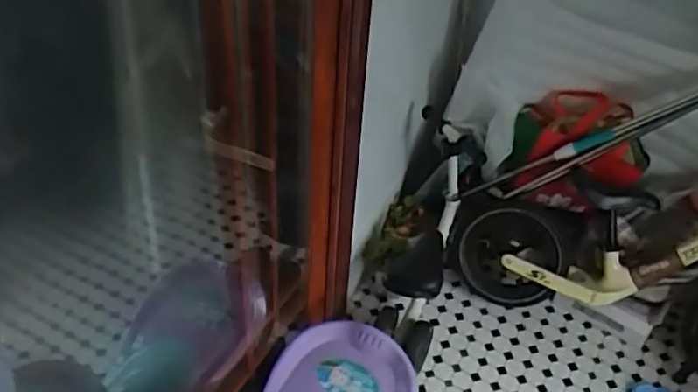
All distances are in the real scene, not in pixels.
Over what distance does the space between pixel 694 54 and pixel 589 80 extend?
225 millimetres

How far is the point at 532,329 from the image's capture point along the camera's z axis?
69.86 inches

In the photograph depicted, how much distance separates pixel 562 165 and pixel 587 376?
528 mm

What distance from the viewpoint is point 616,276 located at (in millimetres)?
1623

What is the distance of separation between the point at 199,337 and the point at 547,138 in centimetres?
95.1

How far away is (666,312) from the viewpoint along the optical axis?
170.3 centimetres

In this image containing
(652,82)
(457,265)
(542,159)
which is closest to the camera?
(652,82)

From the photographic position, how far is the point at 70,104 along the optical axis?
1.75 meters

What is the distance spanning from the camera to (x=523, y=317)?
70.42 inches

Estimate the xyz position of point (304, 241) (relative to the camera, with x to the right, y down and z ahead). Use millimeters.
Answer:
(-124, 126, 1894)

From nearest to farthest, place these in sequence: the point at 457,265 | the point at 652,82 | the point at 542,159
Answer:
the point at 652,82, the point at 542,159, the point at 457,265

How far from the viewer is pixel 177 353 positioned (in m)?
1.50

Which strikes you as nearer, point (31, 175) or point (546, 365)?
point (546, 365)

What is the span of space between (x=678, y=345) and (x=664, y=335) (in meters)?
0.06

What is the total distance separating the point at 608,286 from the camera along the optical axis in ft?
5.37

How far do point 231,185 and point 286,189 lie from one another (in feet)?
0.58

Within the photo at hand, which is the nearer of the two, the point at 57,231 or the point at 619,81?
the point at 619,81

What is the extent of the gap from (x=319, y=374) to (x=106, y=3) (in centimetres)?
91.6

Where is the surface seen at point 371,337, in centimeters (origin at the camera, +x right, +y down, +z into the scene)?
(4.7, 30.0, 143.3)

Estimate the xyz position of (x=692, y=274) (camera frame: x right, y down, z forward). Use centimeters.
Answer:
(84.0, 19.1, 165.1)

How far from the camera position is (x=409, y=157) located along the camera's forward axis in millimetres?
1884

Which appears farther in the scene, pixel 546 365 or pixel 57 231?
pixel 57 231

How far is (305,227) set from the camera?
1.97 meters
